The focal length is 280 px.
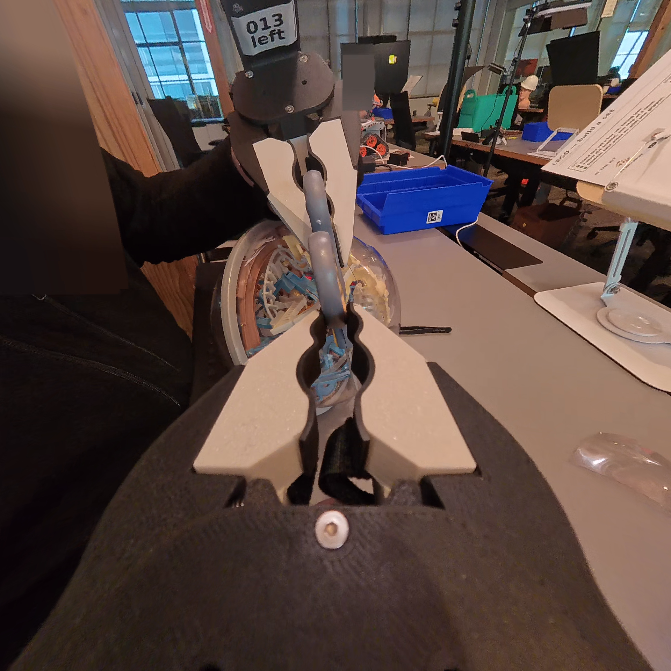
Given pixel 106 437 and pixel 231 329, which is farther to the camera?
pixel 106 437

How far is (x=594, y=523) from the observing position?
0.795ft

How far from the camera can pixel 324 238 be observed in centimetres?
12.0

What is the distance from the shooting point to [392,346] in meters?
0.102

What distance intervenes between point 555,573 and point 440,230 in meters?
0.819

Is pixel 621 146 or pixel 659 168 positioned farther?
pixel 621 146

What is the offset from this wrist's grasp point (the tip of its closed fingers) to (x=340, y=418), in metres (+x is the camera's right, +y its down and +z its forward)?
(0.005, 0.113, 0.180)

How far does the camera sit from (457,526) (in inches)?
1.97

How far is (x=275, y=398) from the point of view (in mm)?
80

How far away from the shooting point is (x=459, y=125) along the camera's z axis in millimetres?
2874

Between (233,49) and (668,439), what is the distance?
7083 millimetres

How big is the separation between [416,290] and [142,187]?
0.450 m

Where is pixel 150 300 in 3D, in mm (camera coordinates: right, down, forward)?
(-217, -41, 330)

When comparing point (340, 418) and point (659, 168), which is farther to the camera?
point (659, 168)

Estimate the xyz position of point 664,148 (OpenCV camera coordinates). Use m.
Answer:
(0.421, -0.240, 0.360)

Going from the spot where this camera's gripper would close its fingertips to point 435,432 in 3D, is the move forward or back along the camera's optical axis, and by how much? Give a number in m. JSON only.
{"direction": "back", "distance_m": 0.081}

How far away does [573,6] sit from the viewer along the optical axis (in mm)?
1572

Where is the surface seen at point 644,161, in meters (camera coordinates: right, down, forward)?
(0.406, -0.228, 0.370)

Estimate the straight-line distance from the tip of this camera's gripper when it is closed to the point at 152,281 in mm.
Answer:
864

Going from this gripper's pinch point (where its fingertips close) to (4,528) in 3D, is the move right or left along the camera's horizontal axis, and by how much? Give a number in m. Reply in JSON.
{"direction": "left", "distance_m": 0.208}

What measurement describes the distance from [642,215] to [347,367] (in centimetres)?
43.0

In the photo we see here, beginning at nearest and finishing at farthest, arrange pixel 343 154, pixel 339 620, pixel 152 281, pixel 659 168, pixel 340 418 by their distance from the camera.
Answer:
pixel 339 620 < pixel 343 154 < pixel 340 418 < pixel 659 168 < pixel 152 281

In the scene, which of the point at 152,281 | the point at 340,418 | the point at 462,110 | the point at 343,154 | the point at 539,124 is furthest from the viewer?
the point at 462,110

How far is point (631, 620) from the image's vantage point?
198mm

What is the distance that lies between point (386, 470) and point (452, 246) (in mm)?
689

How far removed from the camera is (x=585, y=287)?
0.504 metres

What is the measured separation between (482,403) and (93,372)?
39.6 centimetres
